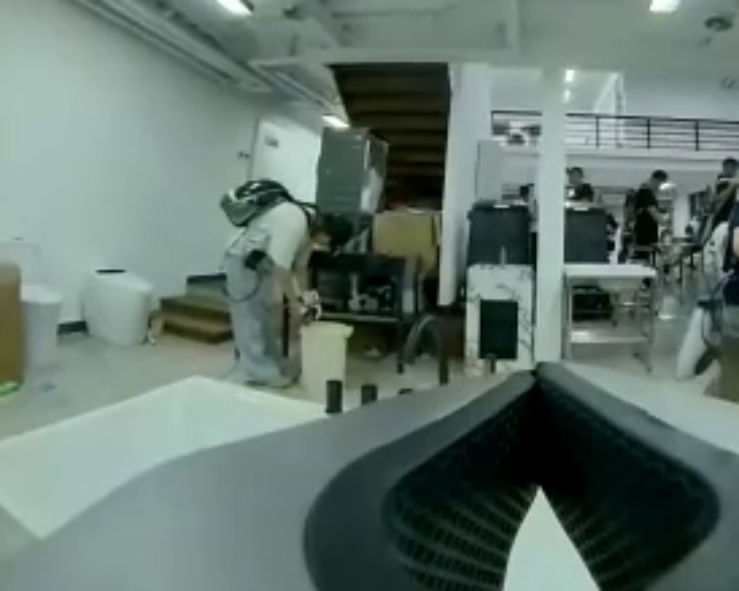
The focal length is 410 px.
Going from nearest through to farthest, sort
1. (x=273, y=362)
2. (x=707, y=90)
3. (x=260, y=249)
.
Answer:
(x=260, y=249)
(x=273, y=362)
(x=707, y=90)

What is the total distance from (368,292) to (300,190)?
118.47 inches

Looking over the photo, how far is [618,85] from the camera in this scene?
3.857m

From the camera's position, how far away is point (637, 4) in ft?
6.695

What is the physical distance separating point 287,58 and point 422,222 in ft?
6.914

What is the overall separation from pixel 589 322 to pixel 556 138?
1.667 m

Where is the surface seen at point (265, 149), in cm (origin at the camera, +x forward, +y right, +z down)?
(533.4, -141.8, -178.6)

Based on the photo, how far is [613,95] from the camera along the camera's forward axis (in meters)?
3.937

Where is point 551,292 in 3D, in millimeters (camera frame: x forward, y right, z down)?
(3082, 1409, 33)

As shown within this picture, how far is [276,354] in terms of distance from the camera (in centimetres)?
294.3

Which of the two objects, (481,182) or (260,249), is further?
(481,182)

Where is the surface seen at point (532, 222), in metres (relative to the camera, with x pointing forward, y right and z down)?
(3.674, 1.527, -0.656)

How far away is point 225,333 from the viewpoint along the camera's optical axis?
384.7 cm

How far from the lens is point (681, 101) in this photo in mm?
3615

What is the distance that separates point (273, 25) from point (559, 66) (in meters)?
2.726

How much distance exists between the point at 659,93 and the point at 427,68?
3048mm

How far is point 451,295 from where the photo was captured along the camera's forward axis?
375.0cm

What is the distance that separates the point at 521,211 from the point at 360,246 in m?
1.461

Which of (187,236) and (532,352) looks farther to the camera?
(187,236)

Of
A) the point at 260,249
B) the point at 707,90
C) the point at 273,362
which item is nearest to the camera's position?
the point at 260,249

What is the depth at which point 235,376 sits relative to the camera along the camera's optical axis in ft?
9.867

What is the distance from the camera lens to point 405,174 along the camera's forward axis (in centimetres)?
516.1
